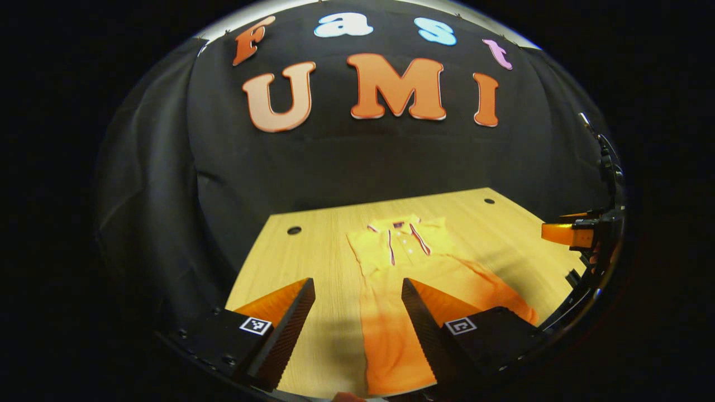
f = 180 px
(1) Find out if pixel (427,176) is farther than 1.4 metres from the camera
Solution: no
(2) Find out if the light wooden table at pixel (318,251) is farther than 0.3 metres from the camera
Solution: yes
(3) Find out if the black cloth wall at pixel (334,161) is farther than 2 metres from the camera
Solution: no
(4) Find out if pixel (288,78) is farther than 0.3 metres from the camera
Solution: yes
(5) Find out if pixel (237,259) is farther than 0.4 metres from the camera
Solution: yes
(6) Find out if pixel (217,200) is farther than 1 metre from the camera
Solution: no
